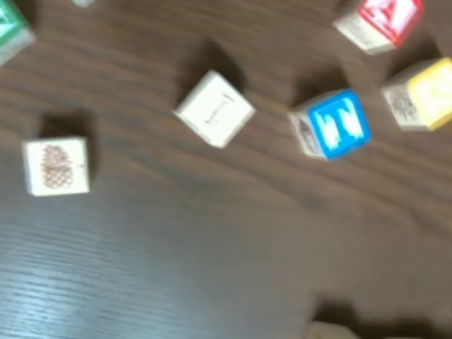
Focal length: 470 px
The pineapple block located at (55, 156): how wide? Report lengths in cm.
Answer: I'd put it at 3.3 cm.
